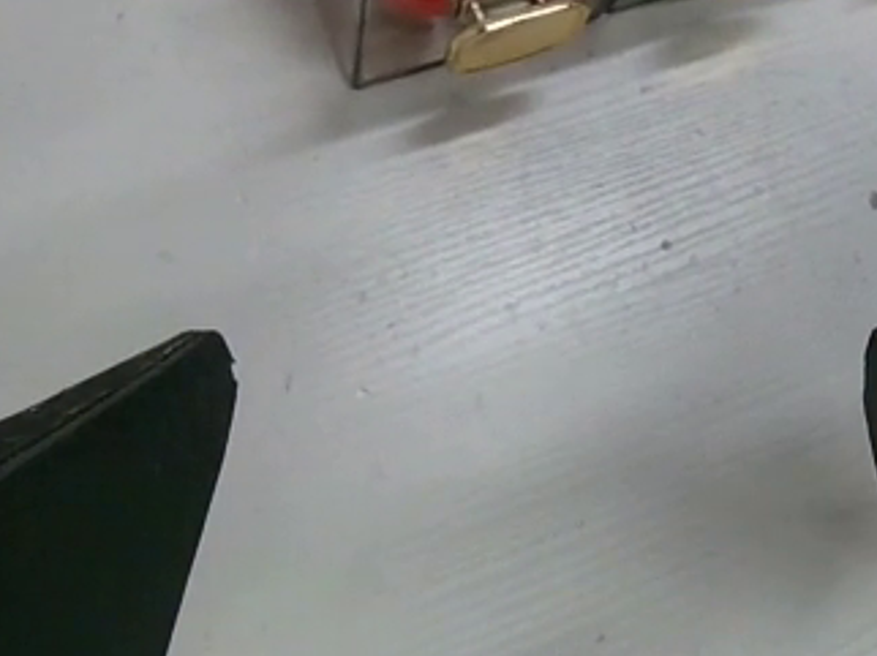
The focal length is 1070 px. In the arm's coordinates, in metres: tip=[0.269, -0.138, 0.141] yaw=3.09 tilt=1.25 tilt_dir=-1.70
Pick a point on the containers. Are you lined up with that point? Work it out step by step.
Containers: at (418, 39)
Spot straight below the gripper: (441, 474)
Offset right in the image ≈ -0.014 m
Offset up in the image ≈ 0.110 m
Image right, in the arm's axes = (cos(yaw), sin(yaw)) = (cos(3.09), sin(3.09)) = (-0.999, 0.052)
Image up, in the arm's axes = (-sin(yaw), cos(yaw)) = (-0.052, -0.999)
Move = offset right × image right + offset up × image up = -0.014 × (-0.999, 0.052) + 0.110 × (-0.052, -0.999) = (0.008, -0.111) m
Target = tip + move = (0.269, -0.138) + (0.008, -0.111) = (0.277, -0.249) m
Length of the move = √(0.008² + (-0.111)²) = 0.111 m
Lined up (within 0.02 m)? 0.111 ≥ 0.02, so no
